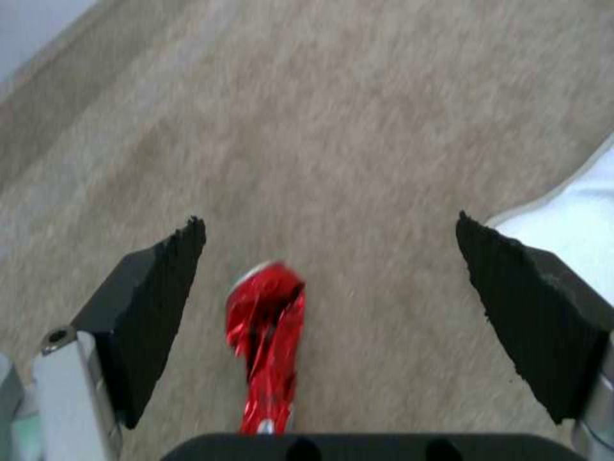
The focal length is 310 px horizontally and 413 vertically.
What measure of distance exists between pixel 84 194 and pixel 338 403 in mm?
331

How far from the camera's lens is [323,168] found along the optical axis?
12.40 inches

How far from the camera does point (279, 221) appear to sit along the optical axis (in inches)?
11.67

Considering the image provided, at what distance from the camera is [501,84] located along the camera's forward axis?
0.324 m

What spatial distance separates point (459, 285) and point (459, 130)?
0.128 meters

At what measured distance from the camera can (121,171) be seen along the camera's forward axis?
36.1 cm

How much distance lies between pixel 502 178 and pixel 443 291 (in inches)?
4.09

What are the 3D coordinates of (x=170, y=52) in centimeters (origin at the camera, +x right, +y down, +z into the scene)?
(-19.8, -19.4, 45.0)

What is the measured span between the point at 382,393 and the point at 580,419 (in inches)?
6.11

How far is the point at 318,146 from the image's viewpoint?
32.9cm

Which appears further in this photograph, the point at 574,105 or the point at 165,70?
the point at 165,70

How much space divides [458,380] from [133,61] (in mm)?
507

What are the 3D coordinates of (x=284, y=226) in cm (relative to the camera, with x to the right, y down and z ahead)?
(-2.0, -0.3, 29.3)

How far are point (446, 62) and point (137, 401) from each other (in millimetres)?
382

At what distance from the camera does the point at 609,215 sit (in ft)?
0.724

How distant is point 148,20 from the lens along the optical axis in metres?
0.501

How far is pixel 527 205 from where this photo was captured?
0.247 m

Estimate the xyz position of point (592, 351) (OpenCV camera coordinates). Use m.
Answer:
(0.064, 0.020, 0.069)

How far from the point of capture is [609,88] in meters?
0.299

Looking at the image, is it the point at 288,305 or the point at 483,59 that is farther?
the point at 483,59

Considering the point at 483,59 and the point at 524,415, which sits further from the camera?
the point at 483,59

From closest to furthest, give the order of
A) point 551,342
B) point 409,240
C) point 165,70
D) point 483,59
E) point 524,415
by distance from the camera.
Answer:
point 551,342
point 524,415
point 409,240
point 483,59
point 165,70

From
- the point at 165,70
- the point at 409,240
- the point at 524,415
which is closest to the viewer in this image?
the point at 524,415
